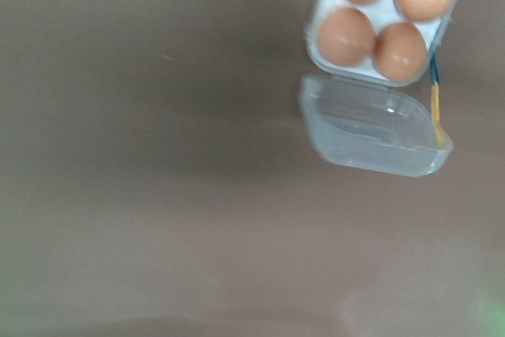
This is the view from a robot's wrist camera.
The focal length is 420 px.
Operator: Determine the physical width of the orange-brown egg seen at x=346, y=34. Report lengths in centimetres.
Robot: 4.4 cm
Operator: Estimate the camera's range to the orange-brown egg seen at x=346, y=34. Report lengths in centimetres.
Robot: 30.8 cm
